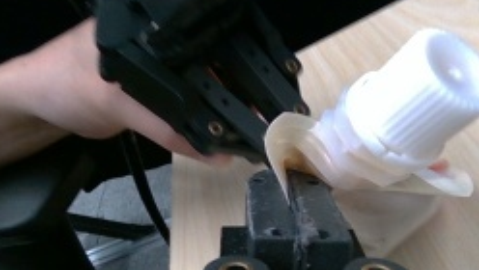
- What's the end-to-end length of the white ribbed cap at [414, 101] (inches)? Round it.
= 1
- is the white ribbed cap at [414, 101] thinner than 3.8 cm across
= yep
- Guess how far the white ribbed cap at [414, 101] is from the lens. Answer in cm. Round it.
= 8
